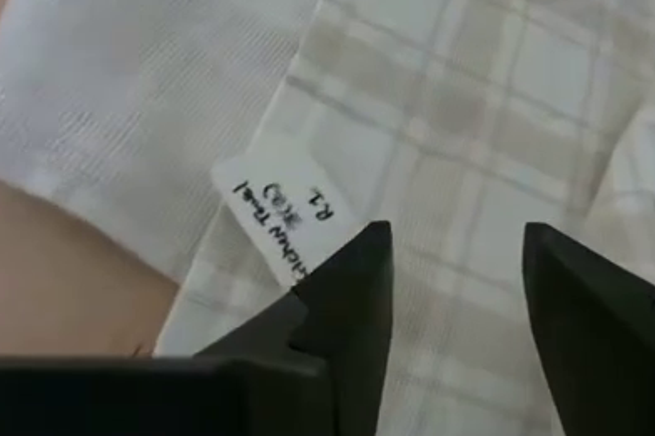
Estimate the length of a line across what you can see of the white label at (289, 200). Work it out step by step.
Actual size ≈ 3.1 cm
Opposite edges: (245, 232), (324, 176)
Size in pixels = √((324 - 245)² + (232 - 176)²) = 97 px
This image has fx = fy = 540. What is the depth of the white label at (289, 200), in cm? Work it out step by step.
Depth = focal length · actual size / size in pixels = 540 · 3.1 / 97 = 17.3 cm
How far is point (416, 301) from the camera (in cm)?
18.0
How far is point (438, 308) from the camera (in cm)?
18.2
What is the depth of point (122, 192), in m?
0.16
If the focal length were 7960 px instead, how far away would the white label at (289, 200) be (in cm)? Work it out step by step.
Depth = focal length · actual size / size in pixels = 7960 · 3.1 / 97 = 254.4 cm
